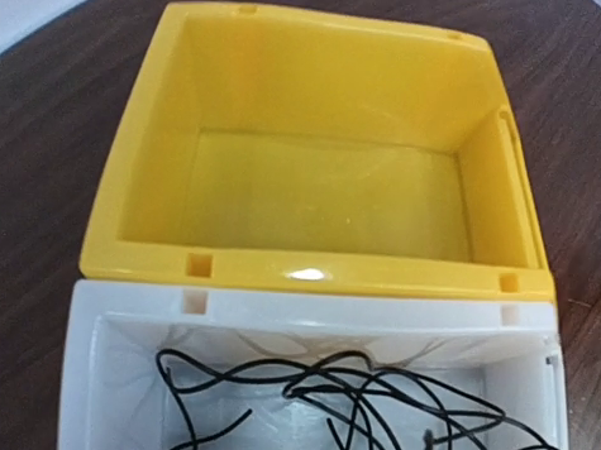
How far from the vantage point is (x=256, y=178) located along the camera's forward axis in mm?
214

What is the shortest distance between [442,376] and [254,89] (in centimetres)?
15.9

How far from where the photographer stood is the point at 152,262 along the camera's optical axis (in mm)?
109

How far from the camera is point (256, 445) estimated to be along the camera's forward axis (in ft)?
0.518

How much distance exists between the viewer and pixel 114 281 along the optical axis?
10.8cm

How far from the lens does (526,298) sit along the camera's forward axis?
0.115 meters

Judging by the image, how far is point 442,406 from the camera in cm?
16.8

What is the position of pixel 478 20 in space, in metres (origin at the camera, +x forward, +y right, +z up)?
(0.304, 0.142, 0.172)

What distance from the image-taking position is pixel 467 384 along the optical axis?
0.172 meters

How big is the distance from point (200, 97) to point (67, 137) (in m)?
0.088

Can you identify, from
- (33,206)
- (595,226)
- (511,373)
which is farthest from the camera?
(595,226)

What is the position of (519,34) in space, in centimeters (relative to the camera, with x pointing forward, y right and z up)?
(30.4, 18.0, 16.6)

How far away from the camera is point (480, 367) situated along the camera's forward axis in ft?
0.571

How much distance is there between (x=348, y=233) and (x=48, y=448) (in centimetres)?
17.5

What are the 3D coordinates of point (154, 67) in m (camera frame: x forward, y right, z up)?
(0.142, -0.053, 0.057)

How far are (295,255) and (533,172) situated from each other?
195 mm

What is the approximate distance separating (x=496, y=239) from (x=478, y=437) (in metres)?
0.091

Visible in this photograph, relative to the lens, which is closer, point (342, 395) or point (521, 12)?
point (342, 395)

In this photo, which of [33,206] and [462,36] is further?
[33,206]

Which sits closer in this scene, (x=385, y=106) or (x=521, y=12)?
(x=385, y=106)

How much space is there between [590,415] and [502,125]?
0.158 m

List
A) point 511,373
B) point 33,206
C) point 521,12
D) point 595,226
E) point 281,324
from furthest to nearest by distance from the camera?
point 521,12 → point 595,226 → point 33,206 → point 511,373 → point 281,324

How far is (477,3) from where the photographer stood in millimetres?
317
